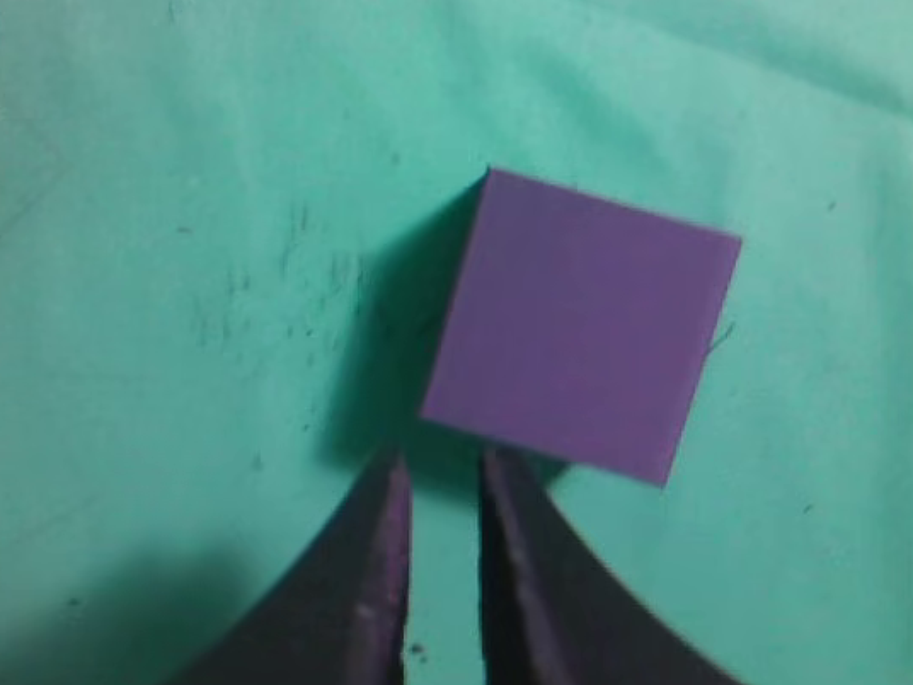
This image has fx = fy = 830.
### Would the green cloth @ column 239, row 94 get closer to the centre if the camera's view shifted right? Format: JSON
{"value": "no"}

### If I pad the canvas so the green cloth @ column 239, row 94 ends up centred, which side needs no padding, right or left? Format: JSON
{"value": "right"}

